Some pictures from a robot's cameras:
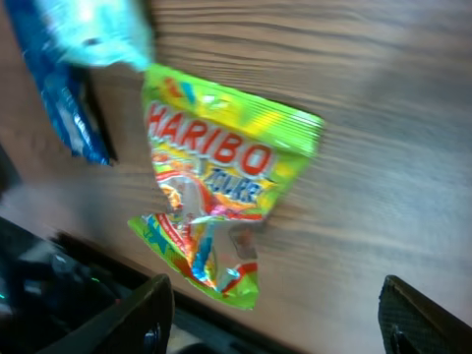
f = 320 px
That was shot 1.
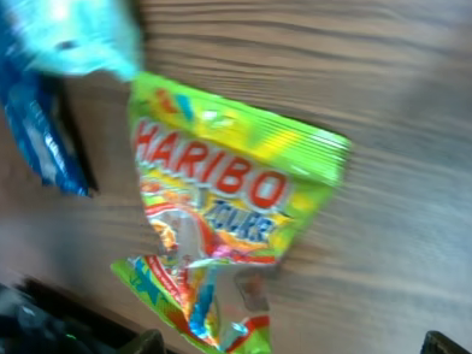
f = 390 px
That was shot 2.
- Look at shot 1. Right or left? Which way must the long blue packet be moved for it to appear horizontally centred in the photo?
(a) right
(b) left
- a
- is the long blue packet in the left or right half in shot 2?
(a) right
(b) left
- b
